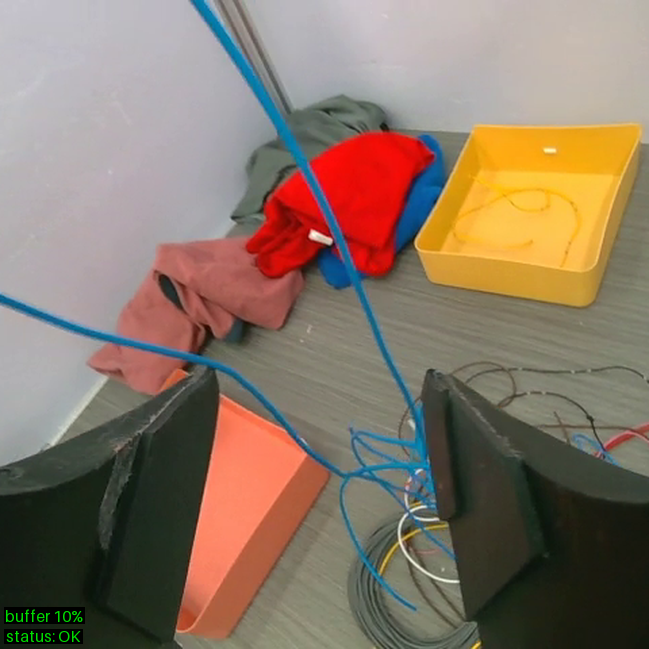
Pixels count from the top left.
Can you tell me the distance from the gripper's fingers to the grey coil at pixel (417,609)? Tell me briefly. I'd put it at 13.5 inches.
